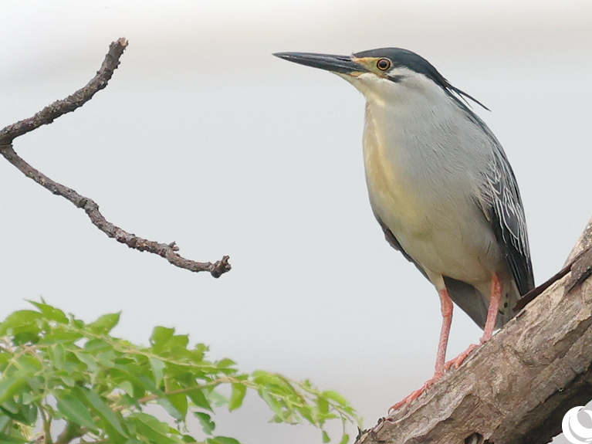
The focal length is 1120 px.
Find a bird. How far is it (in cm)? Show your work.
Position in the image: (438, 189)
Endpoints: (376, 50), (499, 325)
Size in pixels = sqrt((499 - 376)^2 + (325 - 50)^2) = 301 px
Actual size ≈ 20.0 cm
Distance = focal length * actual size / size in pixels = 1120 * 20.0 / 301 = 74.4 cm
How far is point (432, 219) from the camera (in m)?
0.731
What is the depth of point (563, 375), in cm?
55.2
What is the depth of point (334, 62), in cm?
73.6
